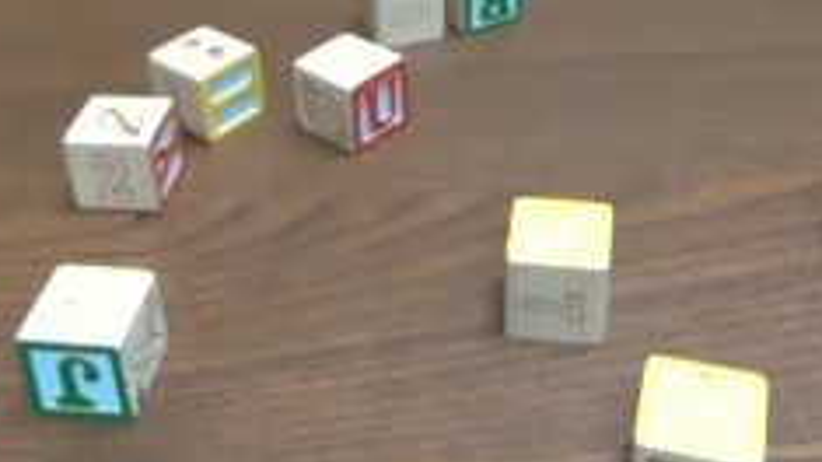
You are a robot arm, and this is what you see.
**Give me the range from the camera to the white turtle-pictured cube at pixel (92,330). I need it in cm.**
I'd estimate 30.4 centimeters.

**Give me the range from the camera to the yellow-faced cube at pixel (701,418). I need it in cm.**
I'd estimate 27.4 centimeters.

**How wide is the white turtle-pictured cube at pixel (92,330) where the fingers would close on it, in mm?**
Maybe 40 millimeters.

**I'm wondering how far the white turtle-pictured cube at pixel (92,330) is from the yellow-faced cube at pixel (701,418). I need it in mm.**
About 160 millimeters apart.

